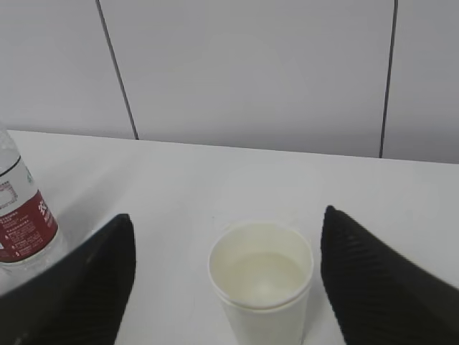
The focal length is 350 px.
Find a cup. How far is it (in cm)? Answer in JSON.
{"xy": [260, 262], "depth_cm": 27.4}
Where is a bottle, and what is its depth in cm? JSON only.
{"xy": [32, 241], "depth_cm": 34.8}
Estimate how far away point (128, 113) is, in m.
0.622
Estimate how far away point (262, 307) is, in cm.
22.0
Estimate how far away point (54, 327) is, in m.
0.067
